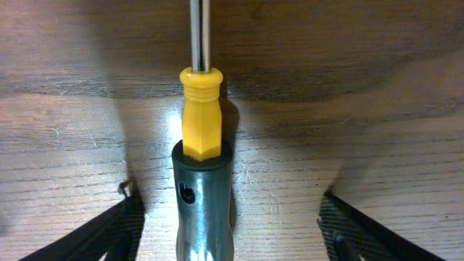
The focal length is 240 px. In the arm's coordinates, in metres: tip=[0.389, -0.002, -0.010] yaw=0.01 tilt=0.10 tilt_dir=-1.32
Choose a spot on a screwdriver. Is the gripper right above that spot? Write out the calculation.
Screwdriver: pixel (201, 152)
Where the gripper would land: (229, 215)
Gap right in the picture ≈ -0.008 m
Gap up in the picture ≈ 0.040 m
Picture right, in the arm's axes = (cos(yaw), sin(yaw)) = (cos(0.01), sin(0.01)) = (1.000, 0.010)
Picture up, in the arm's axes = (-sin(yaw), cos(yaw)) = (-0.010, 1.000)
Move = gap right · picture right + gap up · picture up = -0.008 · (1.000, 0.010) + 0.040 · (-0.010, 1.000) = (-0.008, 0.040) m
Goal = tip + move = (0.389, -0.002) + (-0.008, 0.040) = (0.381, 0.038) m
Distance to move = √((-0.008)² + 0.040²) = 0.041 m
Lined up (within 0.02 m)? 0.041 ≥ 0.02, so no
